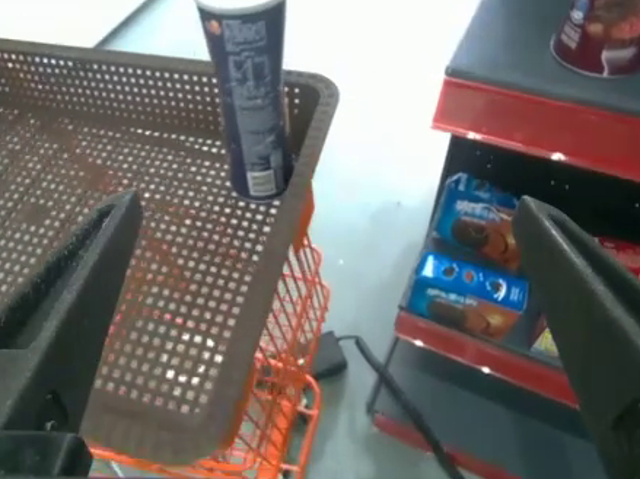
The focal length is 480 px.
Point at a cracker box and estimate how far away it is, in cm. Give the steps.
Location: (471, 297)
Opposite edges: (415, 281), (520, 312)
Size in pixels = sqrt((520 - 415)**2 + (312 - 281)**2) = 109 px
Actual size ~ 12.9 cm
Depth = focal length * actual size / size in pixels = 480 * 12.9 / 109 = 56.8 cm
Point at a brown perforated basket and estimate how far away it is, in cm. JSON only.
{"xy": [5, 128], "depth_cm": 55.8}
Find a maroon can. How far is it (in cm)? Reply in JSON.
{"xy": [627, 3], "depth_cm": 30.3}
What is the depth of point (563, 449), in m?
0.925
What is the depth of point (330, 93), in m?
0.433
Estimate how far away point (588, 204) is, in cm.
66.0
